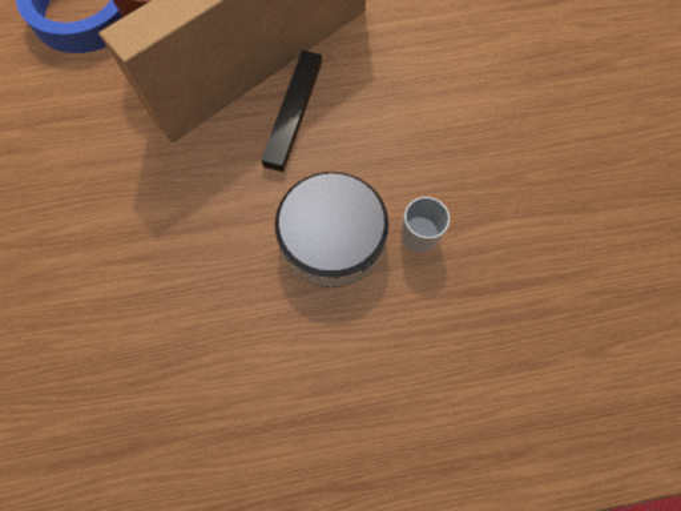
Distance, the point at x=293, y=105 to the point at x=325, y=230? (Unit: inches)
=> 5.1
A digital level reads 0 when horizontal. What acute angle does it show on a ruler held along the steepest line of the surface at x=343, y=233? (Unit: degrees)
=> 0
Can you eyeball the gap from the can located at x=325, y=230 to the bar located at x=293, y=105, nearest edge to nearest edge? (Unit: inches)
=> 1.1
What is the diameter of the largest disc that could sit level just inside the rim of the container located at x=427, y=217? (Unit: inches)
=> 1.2
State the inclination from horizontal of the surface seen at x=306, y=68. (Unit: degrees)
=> 1
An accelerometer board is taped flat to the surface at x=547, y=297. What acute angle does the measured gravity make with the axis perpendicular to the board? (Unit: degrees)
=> 0
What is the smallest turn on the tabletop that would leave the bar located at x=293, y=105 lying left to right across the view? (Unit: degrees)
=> 75
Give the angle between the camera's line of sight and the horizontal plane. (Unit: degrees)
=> 71
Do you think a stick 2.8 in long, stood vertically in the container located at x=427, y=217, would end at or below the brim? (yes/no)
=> No.
